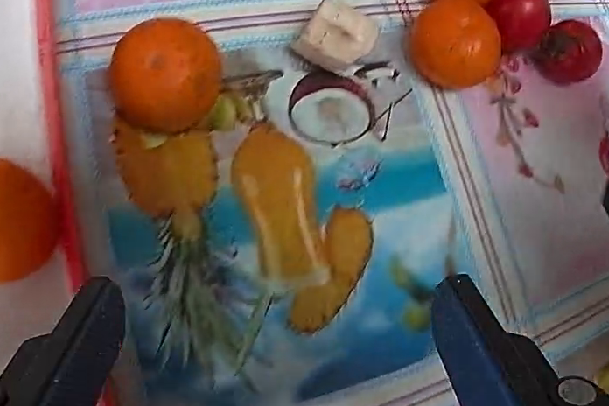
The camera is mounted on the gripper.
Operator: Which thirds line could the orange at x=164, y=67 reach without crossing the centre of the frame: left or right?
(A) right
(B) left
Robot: B
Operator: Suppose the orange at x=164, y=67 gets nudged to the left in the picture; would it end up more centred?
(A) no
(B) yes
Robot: A
